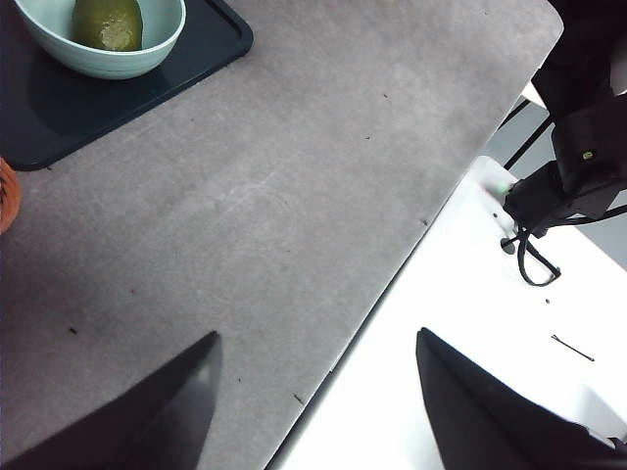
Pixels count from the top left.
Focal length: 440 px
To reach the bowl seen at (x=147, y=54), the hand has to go left.
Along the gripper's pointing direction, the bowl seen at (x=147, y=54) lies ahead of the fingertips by 10.2 inches.
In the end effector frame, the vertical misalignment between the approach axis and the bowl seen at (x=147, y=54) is 3.2 inches up.
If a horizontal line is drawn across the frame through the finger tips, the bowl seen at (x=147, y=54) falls above it.
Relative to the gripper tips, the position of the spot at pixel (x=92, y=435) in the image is lower.
